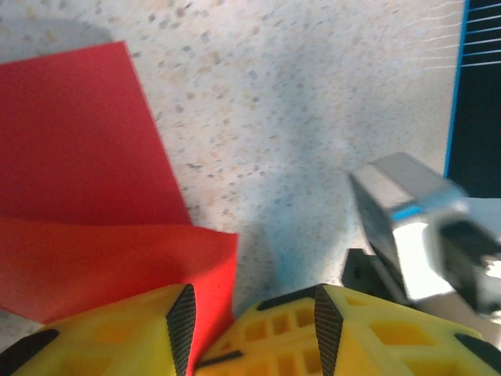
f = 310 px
How far do the arm's fingertips sit from the red paper @ x=84, y=160? Round it. Don't use digits.
=> six centimetres
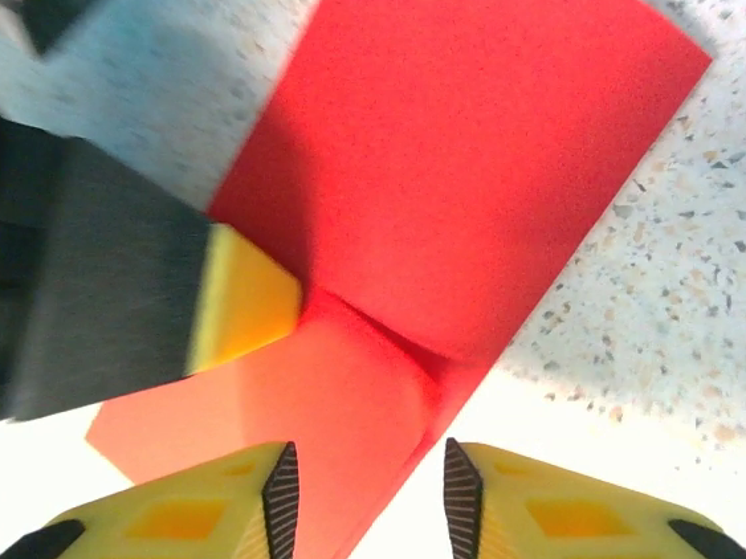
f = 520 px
How far do the arm's fingertips sit from the red sheet @ x=469, y=102? Round it. Don't use digits.
=> ten centimetres
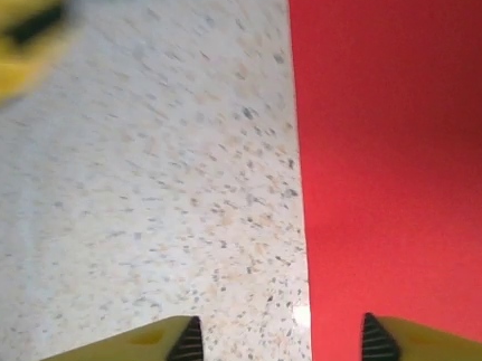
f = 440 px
How far do the arm's fingertips sit from the red sheet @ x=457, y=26? Round it. Don't use digits.
=> eleven centimetres
